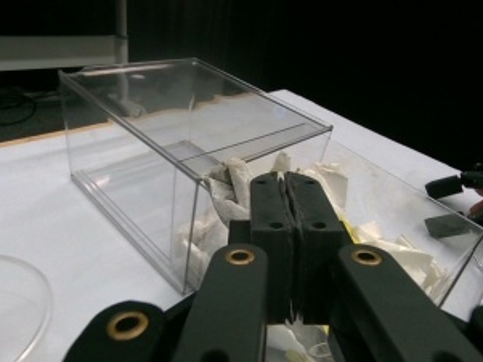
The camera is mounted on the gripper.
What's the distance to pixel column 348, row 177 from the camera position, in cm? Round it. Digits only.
30
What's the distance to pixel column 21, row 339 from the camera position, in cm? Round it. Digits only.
17
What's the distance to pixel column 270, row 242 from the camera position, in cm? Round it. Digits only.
8
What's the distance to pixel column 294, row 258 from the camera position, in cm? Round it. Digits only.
8
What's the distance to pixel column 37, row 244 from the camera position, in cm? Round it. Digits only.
28
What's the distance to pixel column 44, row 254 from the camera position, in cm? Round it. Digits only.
27
